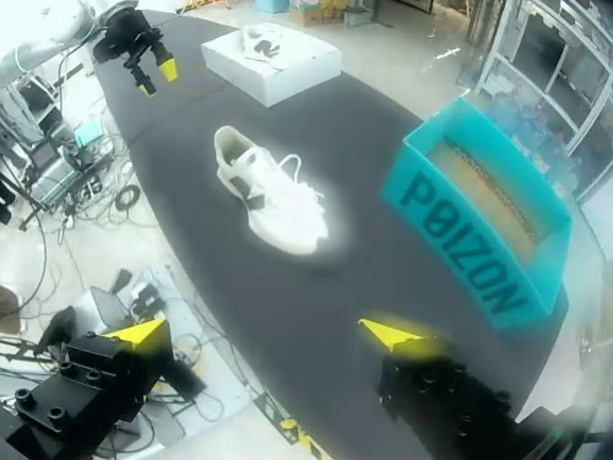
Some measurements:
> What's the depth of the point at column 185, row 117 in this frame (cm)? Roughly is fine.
Looks like 63 cm.
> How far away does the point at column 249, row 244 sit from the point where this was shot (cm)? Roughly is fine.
The point at column 249, row 244 sits about 47 cm away.
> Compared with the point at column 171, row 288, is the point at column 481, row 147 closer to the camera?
yes
